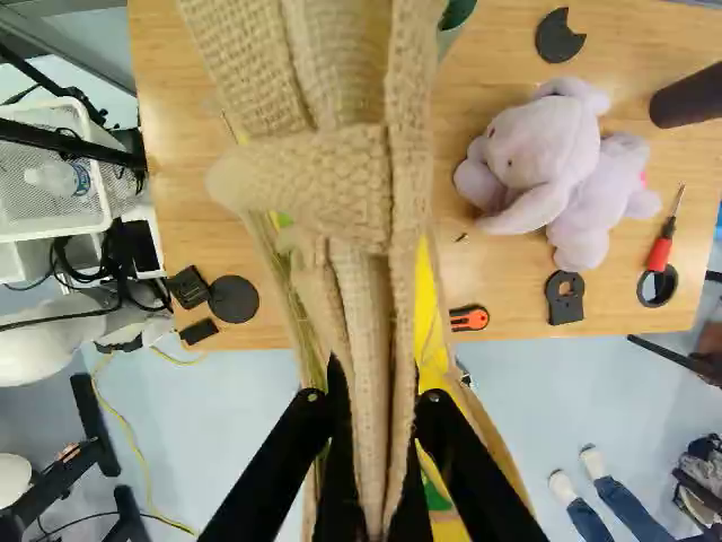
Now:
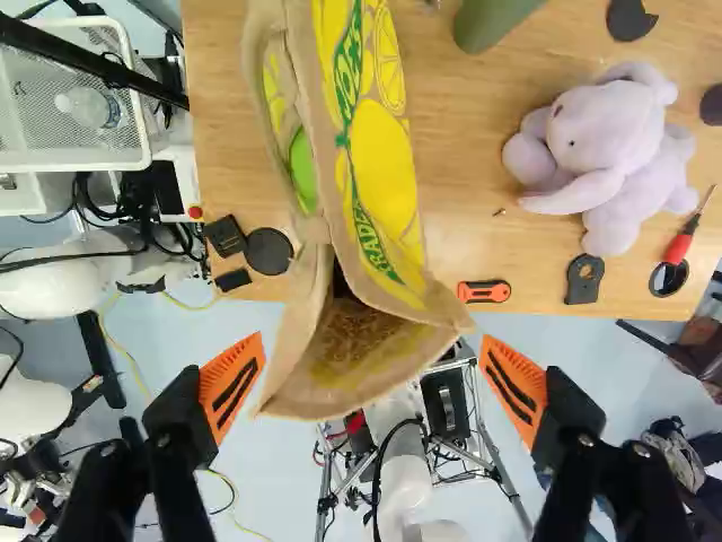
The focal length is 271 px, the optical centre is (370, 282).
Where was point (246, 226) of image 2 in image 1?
[210, 276]
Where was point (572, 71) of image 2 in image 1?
[512, 98]
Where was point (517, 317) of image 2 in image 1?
[521, 343]
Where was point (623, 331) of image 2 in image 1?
[637, 347]
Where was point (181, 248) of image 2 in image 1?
[160, 303]
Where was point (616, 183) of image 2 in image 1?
[563, 195]
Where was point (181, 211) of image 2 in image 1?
[156, 267]
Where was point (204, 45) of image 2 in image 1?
[159, 113]
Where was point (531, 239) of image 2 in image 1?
[501, 261]
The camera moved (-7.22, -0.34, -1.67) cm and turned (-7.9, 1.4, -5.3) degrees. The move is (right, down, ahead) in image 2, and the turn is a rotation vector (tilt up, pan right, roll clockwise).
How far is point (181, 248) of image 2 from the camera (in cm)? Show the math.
In image 1: (160, 303)
Lens distortion: small
With the camera's turn undone = (160, 303) rotated by (7.9, -1.4, 5.3) degrees = (149, 245)
Shift in x = 149 - 181 = -32 px
Pixels from centre = 149 - 370 = -221 px
Depth = (focal length · move right - pixels from centre · move ahead) / shift = (271 · (-7.22) - (-221) · (-1.67)) / (-32) = (-1956.62 - 369.07) / (-32) = -2325.69 / (-32) = 72.7 cm
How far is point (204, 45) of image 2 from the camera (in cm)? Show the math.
In image 1: (159, 113)
Lens distortion: small
With the camera's turn undone = (159, 113) rotated by (7.9, -1.4, 5.3) degrees = (144, 29)
Shift in x = 144 - 204 = -60 px
Pixels from centre = 144 - 370 = -226 px
Depth = (focal length · move right - pixels from centre · move ahead) / shift = (271 · (-7.22) - (-226) · (-1.67)) / (-60) = (-1956.62 - 377.42) / (-60) = -2334.04 / (-60) = 38.9 cm
